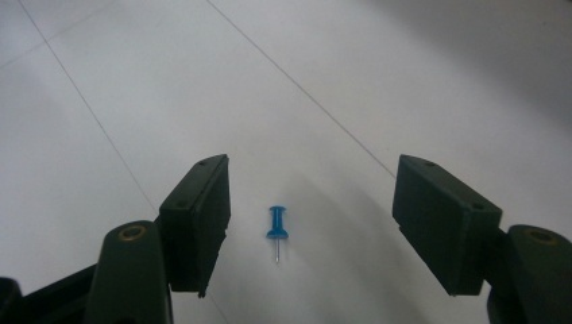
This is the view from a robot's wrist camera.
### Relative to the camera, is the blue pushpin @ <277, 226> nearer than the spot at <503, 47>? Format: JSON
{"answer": true}

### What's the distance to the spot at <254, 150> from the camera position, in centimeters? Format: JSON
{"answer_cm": 14.1}

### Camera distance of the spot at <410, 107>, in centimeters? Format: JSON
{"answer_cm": 14.3}

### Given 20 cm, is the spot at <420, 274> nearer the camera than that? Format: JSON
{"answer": true}

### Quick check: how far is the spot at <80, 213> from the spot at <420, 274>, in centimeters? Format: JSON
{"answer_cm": 15.2}

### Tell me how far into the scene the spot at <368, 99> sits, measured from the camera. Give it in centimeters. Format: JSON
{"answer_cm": 14.7}

